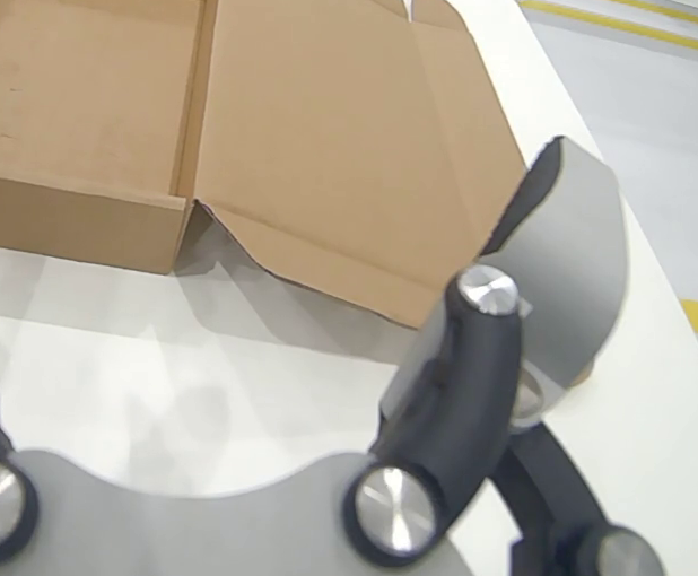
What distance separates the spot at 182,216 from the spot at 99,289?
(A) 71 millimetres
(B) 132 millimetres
A
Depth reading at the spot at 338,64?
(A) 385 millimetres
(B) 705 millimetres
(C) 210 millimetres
A
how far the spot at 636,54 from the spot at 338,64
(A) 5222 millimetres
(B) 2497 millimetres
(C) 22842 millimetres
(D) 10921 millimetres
B
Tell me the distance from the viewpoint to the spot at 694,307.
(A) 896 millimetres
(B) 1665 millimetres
B
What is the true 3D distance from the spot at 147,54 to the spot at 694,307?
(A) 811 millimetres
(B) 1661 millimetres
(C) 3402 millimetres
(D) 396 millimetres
B
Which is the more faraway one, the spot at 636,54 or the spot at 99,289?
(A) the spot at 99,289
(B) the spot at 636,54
B
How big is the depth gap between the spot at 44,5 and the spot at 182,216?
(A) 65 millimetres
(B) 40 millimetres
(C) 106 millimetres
C
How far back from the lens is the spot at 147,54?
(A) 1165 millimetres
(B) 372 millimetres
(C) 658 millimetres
B
